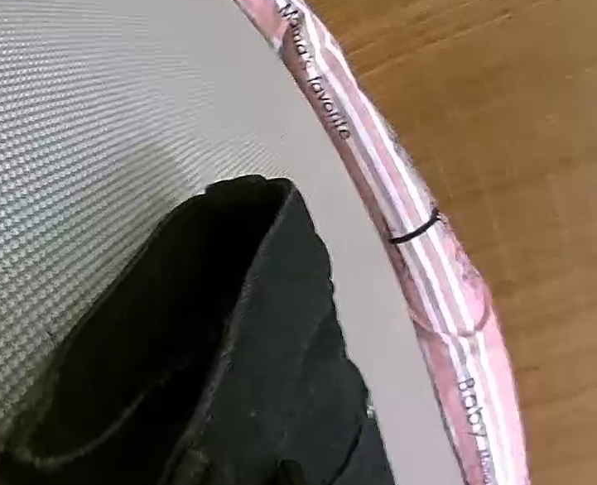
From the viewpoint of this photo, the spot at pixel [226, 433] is 0.107 metres away.
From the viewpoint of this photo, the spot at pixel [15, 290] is 0.126 metres away.
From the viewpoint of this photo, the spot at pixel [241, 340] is 0.121 metres away.
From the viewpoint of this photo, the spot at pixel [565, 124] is 0.649 metres away.
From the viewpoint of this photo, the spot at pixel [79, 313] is 0.144 metres away.
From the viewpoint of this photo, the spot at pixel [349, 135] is 0.540 metres away.
